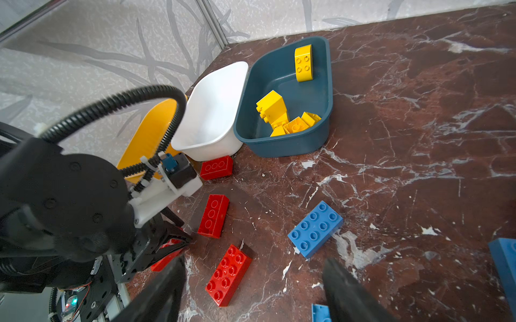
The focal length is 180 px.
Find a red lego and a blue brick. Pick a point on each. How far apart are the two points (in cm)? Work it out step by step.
Red lego: pixel (224, 281), depth: about 24.0 cm
Blue brick: pixel (314, 230), depth: about 22.4 cm
Offset across the image: about 13.1 cm
Depth offset = 24.0 - 22.4 = 1.6 cm
Straight-line distance = sqrt(offset across the image^2 + depth offset^2) = sqrt(13.1^2 + 1.6^2) = 13.2 cm
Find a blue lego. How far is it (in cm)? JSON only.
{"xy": [319, 310], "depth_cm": 19.0}
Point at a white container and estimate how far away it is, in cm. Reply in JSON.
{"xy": [199, 129], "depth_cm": 47.1}
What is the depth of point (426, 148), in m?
0.235
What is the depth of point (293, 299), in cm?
21.4
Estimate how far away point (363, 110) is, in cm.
30.4
